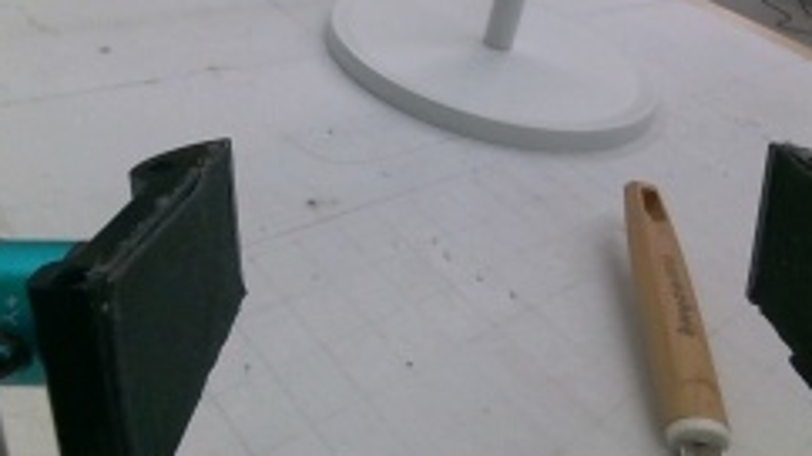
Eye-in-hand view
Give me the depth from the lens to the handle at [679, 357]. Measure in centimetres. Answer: 24.1cm
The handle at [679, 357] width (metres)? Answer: 0.020m
